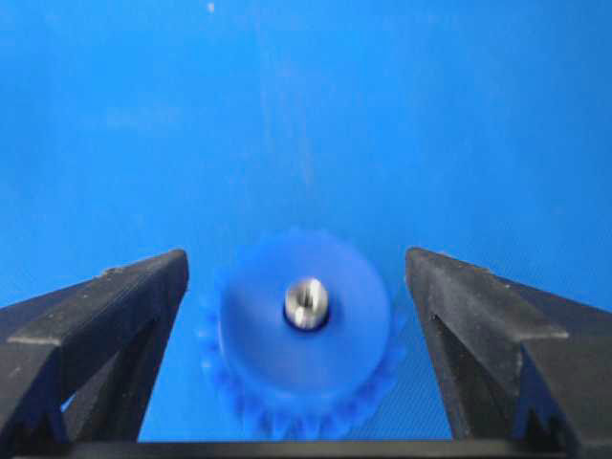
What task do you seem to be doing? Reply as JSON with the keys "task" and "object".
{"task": "picking up or placing a gear", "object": "blue gear"}
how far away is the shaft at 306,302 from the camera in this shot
Around 17.3 cm
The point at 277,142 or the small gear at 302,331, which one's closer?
The small gear at 302,331
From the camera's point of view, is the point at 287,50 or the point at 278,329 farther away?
The point at 287,50
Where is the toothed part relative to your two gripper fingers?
Between the two fingers
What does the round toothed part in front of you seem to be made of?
It seems to be made of plastic.
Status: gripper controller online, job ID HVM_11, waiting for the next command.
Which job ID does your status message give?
HVM_11
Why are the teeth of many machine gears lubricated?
Lubrication reduces friction and wear where the teeth mesh.
